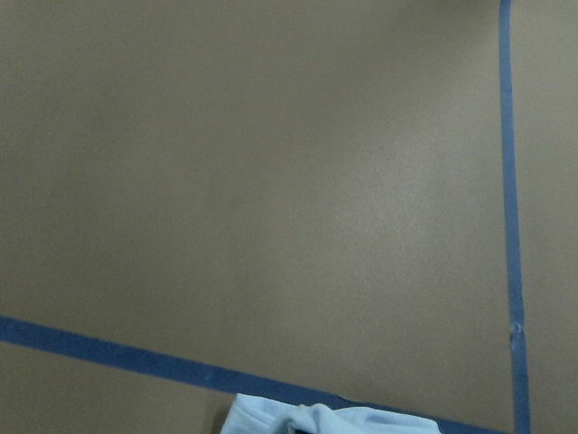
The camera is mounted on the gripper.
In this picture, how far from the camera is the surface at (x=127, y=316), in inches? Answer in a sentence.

The surface at (x=127, y=316) sits 7.7 inches from the camera.

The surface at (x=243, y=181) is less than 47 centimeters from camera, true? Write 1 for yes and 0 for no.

1

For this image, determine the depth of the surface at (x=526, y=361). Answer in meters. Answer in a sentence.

From the lens, the surface at (x=526, y=361) is about 0.233 meters away.

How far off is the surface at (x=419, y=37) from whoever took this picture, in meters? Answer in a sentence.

Seen from the camera, the surface at (x=419, y=37) lies at a depth of 0.312 meters.

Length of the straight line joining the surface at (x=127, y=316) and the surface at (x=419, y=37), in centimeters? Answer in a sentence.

Going straight from the surface at (x=127, y=316) to the surface at (x=419, y=37) covers 27.5 centimeters.

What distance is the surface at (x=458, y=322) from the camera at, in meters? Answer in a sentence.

Along the camera's viewing axis, the surface at (x=458, y=322) is 0.233 meters out.

